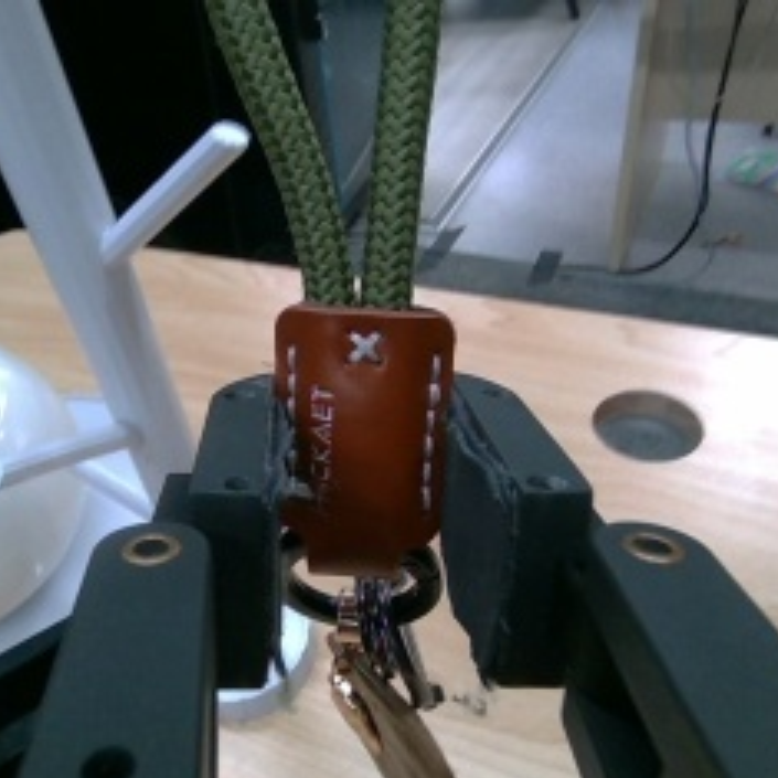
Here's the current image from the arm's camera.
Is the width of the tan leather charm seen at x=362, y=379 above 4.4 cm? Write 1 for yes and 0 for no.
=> 0
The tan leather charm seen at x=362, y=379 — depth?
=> 8.8 cm.
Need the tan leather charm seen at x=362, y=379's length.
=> 3.4 cm.
